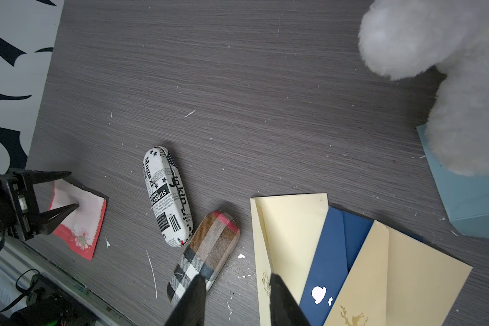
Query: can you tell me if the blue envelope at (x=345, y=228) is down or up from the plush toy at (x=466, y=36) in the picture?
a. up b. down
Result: b
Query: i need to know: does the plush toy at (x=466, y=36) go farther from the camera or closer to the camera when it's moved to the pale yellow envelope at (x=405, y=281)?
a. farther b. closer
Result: a
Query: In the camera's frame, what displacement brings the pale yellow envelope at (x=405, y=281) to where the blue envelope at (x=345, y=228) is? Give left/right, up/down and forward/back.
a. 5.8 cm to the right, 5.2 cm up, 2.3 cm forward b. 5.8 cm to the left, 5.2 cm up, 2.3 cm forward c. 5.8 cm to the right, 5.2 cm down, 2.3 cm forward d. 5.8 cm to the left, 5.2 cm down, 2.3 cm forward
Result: b
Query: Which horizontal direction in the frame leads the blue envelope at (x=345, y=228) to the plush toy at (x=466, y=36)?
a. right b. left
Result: a
